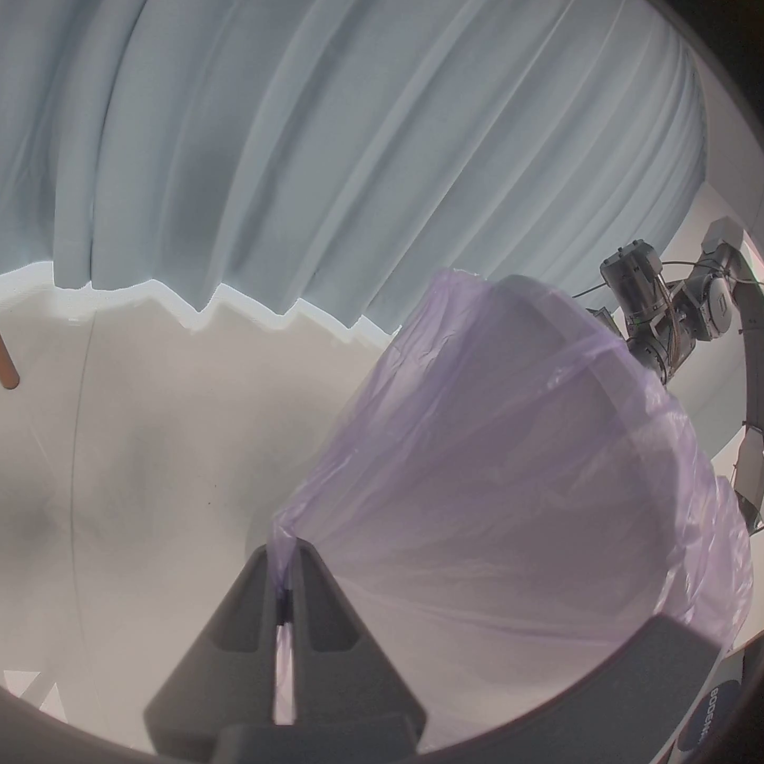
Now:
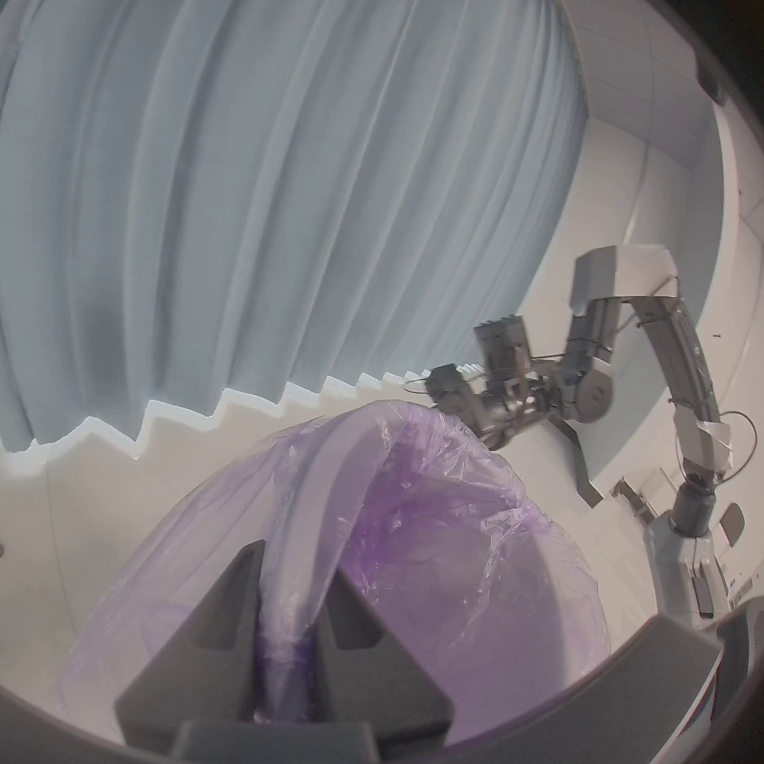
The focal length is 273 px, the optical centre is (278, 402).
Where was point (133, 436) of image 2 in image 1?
[197, 308]
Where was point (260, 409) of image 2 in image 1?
[328, 329]
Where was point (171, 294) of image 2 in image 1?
[282, 171]
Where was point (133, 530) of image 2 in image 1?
[173, 398]
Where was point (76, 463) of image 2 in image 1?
[127, 319]
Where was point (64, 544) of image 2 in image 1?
[91, 391]
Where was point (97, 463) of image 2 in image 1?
[150, 325]
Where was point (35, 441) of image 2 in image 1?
[91, 283]
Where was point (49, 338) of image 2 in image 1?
[144, 170]
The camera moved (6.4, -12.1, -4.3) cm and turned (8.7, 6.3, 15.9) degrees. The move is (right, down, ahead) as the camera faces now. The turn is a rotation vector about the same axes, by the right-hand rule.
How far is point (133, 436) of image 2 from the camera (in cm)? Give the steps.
In image 1: (197, 308)
Lens distortion: too large to triangulate
Depth ≈ 52.8 cm
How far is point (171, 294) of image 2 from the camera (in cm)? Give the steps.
In image 1: (282, 171)
Lens distortion: too large to triangulate
Depth ≈ 49.1 cm
